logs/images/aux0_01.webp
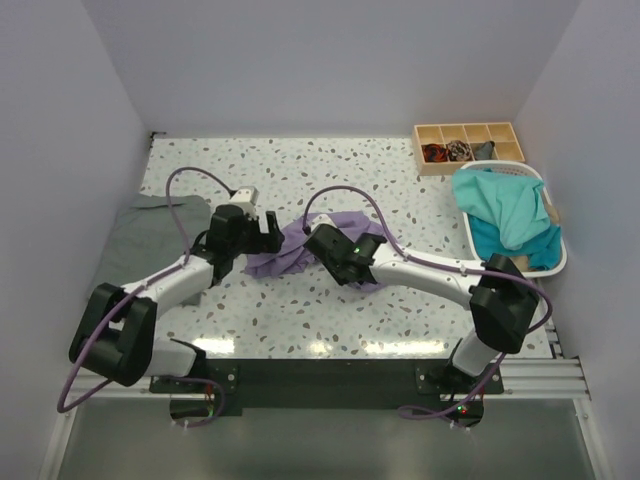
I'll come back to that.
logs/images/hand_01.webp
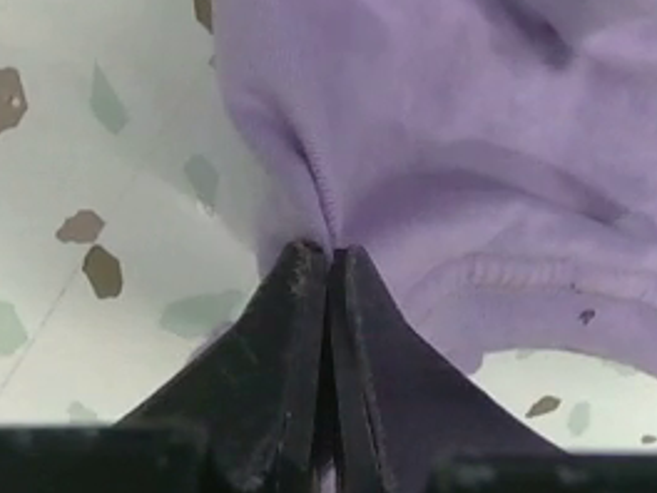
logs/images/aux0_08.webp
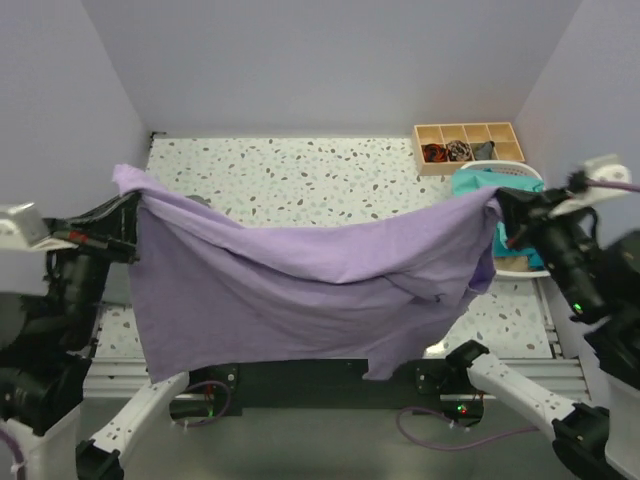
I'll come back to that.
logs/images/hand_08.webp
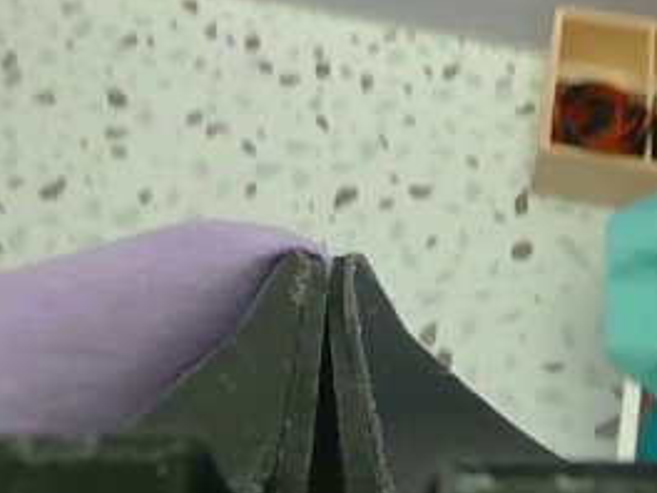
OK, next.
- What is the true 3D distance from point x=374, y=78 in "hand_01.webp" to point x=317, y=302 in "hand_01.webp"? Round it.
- roughly 3 inches
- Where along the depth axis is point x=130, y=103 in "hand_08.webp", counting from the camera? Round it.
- Its depth is about 32 inches.
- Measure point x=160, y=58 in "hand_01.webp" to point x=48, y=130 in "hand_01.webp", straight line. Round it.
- It's about 1 inch.
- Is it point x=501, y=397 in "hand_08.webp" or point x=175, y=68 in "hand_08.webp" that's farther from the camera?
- My answer is point x=175, y=68 in "hand_08.webp".
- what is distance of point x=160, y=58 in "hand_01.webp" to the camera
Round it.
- Depth: 8 inches.
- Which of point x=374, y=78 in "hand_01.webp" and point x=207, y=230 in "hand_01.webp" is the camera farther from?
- Farther: point x=207, y=230 in "hand_01.webp"
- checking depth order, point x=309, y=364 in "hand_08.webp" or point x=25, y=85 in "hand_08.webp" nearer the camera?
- Should be point x=309, y=364 in "hand_08.webp".
